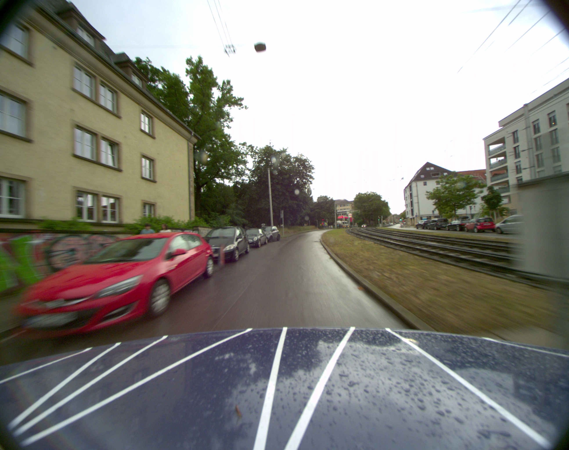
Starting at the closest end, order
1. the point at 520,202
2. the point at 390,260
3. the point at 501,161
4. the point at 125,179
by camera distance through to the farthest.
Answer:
the point at 520,202, the point at 390,260, the point at 125,179, the point at 501,161

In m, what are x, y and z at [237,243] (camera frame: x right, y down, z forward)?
(-2.27, 0.75, 9.38)

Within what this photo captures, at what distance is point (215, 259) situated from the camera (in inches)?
328

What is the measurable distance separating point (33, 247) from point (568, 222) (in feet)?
31.3

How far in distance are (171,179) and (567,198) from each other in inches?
878

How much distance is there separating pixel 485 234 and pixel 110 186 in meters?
33.5

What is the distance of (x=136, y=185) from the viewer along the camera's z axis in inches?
598

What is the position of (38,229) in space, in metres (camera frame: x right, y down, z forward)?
(-11.94, 0.09, 9.67)

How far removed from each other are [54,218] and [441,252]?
767 inches

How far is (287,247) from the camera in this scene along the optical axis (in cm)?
1425

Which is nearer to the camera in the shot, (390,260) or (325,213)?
(390,260)

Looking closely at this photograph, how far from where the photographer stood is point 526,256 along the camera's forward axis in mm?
2073

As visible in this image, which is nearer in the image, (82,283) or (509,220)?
(509,220)

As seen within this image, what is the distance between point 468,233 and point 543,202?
28.1 meters

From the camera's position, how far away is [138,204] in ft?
50.4

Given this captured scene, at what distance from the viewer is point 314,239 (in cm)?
2190

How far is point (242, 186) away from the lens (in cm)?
3888

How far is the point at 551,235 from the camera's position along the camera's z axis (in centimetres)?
177

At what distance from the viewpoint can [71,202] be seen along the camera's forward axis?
11.1m

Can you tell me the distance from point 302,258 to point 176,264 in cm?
649

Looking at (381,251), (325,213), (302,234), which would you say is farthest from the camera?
(325,213)

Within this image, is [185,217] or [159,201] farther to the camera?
[185,217]

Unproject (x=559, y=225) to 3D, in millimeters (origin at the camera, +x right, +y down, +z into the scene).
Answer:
(2365, -13, 1728)
